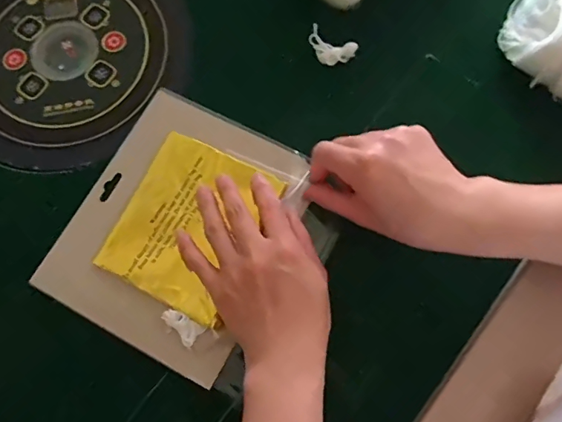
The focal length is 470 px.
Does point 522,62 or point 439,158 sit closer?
point 439,158

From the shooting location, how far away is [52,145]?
394 mm

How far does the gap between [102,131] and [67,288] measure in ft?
0.471

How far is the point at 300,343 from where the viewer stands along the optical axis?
30.6cm

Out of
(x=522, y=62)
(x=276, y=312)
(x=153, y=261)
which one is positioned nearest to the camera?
(x=276, y=312)

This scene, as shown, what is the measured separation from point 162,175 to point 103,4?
0.636 feet

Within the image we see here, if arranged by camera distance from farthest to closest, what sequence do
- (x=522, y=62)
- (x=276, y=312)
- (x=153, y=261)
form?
(x=522, y=62) > (x=153, y=261) > (x=276, y=312)

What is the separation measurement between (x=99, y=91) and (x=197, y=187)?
0.438 feet

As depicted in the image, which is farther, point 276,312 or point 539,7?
point 539,7

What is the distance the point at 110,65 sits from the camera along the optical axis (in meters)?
0.417

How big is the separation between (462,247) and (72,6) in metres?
0.405

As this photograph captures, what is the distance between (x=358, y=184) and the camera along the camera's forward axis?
1.039 ft

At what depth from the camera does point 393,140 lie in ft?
1.031

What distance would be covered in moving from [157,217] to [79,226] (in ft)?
0.204

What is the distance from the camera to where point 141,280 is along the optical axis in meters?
0.349

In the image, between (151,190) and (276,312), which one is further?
(151,190)

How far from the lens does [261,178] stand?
0.369m

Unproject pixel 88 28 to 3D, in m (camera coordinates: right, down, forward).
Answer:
(-0.182, -0.173, 0.430)

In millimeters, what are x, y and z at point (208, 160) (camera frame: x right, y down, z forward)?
(-60, -42, 382)

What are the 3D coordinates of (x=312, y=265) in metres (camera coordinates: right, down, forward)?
(0.022, 0.038, 0.324)

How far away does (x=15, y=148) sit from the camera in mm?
391

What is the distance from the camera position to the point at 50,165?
38.9 centimetres

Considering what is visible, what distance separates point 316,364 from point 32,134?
0.306 metres
